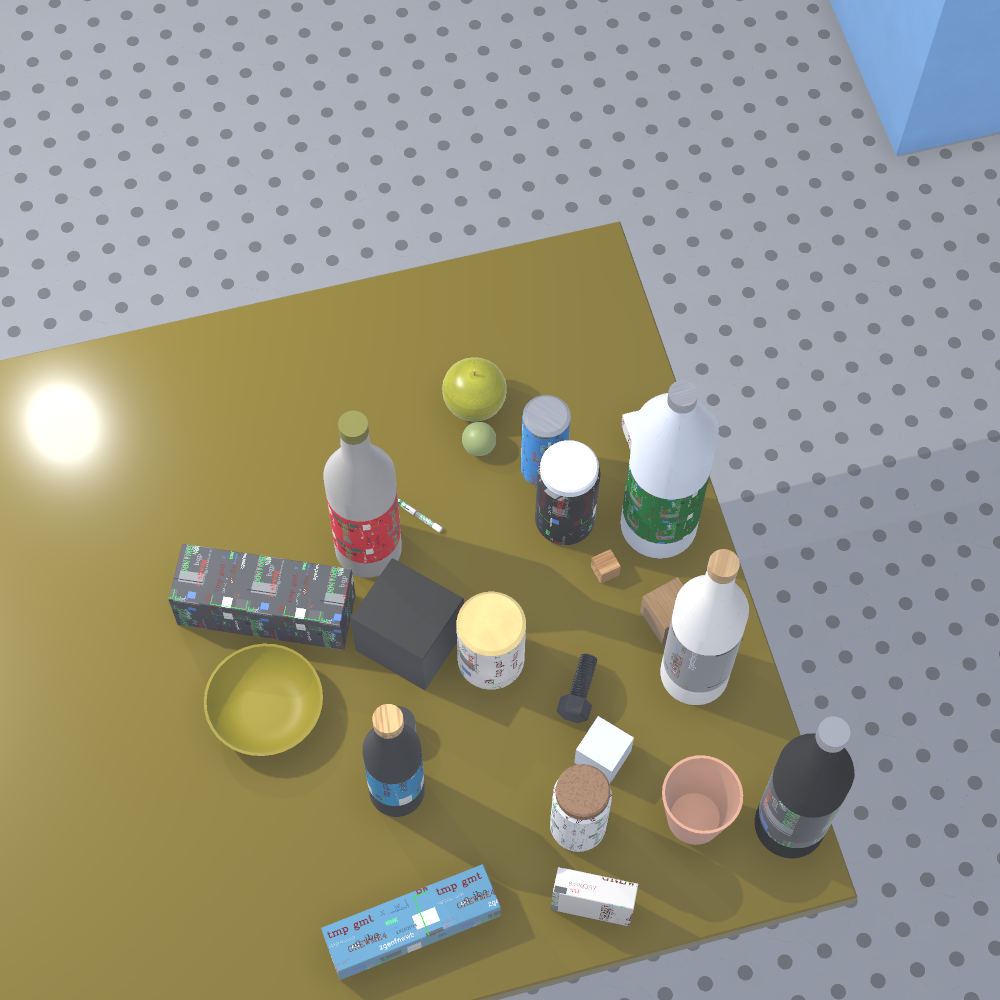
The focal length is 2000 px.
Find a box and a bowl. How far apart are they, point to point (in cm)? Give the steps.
Box: pixel (411, 921), depth ≈ 205.9 cm
Bowl: pixel (263, 699), depth ≈ 219.8 cm
Difference across the image ≈ 27.3 cm
Depth difference = 219.8 − 205.9 = 13.9 cm
Total distance = √(difference across the image² + depth difference²) = √(27.3² + 13.9²) = 30.6 cm
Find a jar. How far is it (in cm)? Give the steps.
Pixel: (580, 807)
Opposite edges: (552, 804), (609, 811)
Apparent size = √((609 − 552)² + (811 − 804)²) = 57 px
True size ≈ 5.8 cm
Distance = focal length × true size / apparent size = 2000 × 5.8 / 57 = 203.5 cm
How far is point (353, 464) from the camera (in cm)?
205.9
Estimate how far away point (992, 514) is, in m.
2.995
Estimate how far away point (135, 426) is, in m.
2.348
